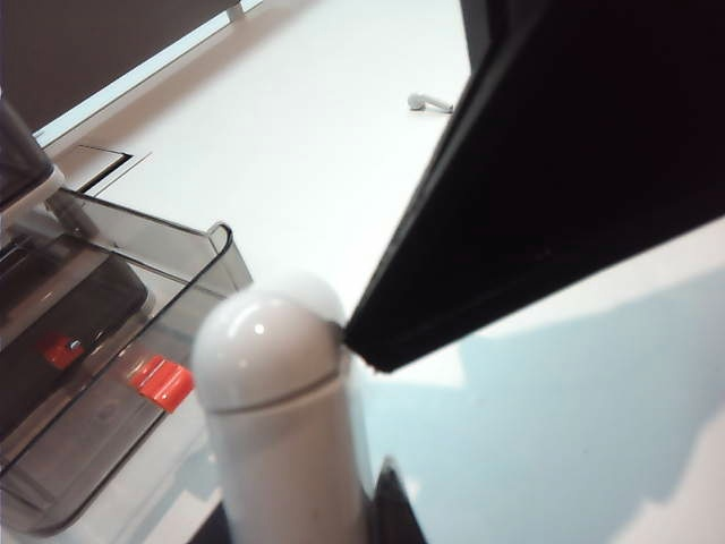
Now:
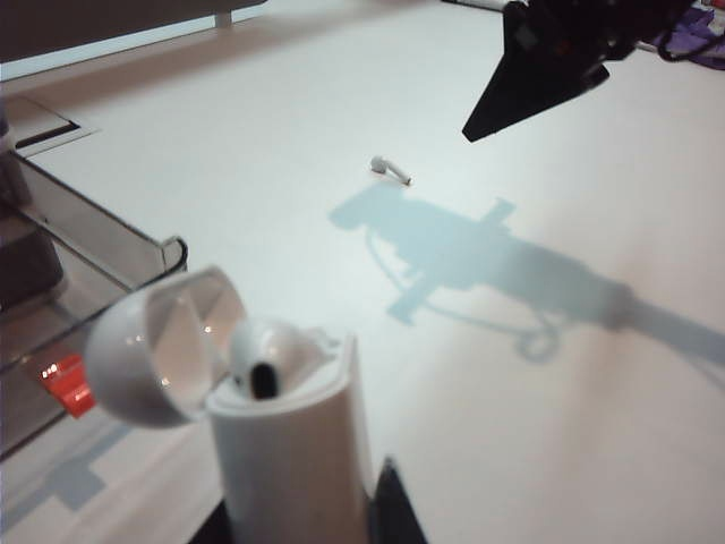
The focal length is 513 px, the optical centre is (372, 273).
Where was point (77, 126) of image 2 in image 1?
[130, 155]
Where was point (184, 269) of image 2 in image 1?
[233, 249]
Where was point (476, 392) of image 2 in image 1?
[571, 304]
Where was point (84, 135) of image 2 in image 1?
[138, 161]
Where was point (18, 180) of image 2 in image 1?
[81, 215]
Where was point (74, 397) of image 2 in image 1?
[162, 395]
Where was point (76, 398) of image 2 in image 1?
[164, 395]
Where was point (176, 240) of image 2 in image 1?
[219, 226]
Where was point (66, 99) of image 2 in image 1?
[115, 134]
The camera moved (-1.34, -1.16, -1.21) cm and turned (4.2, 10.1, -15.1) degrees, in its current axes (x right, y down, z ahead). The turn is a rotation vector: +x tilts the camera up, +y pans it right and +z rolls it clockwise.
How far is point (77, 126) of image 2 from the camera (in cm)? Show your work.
Match in image 1: (130, 155)
Lens distortion: small
Without the rotation = (130, 155) rotated by (-4.2, -10.1, 15.1) degrees = (55, 108)
Shift in x = 55 - 77 = -22 px
Pixels from centre = 55 - 372 = -317 px
Depth = (focal length * move right - pixels from centre * move ahead) / shift = (513 * (-1.34) - (-317) * (-1.21)) / (-22) = (-687.42 - 383.57) / (-22) = -1070.99 / (-22) = 48.7 cm
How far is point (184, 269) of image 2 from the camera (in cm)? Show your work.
Match in image 1: (233, 249)
Lens distortion: small
Without the rotation = (233, 249) rotated by (-4.2, -10.1, 15.1) degrees = (139, 236)
Shift in x = 139 - 184 = -45 px
Pixels from centre = 139 - 372 = -233 px
Depth = (focal length * move right - pixels from centre * move ahead) / shift = (513 * (-1.34) - (-233) * (-1.21)) / (-45) = (-687.42 - 281.93) / (-45) = -969.35 / (-45) = 21.5 cm
